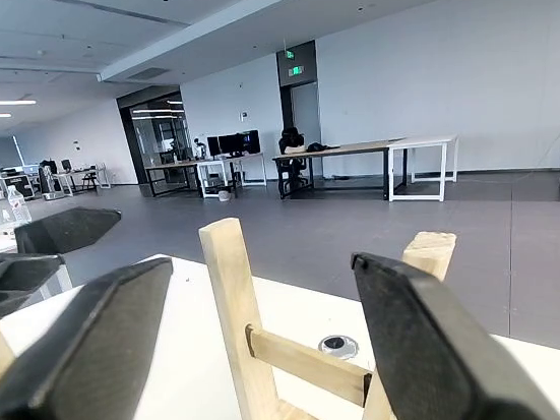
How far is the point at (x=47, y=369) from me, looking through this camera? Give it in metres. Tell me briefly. Roughly 0.050 m.
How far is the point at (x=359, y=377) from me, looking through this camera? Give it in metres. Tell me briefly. Roughly 0.166 m.
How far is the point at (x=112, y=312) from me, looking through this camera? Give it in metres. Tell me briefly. Roughly 0.065 m.
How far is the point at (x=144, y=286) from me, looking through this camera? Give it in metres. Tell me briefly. Roughly 0.078 m.
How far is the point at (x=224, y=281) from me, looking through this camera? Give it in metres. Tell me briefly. Roughly 0.202 m.
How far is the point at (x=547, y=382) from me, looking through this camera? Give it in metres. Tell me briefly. Roughly 0.317 m.
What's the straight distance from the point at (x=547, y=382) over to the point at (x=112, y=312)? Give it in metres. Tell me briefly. ~0.435 m
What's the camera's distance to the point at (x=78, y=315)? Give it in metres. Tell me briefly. Somewhere near 0.060 m.
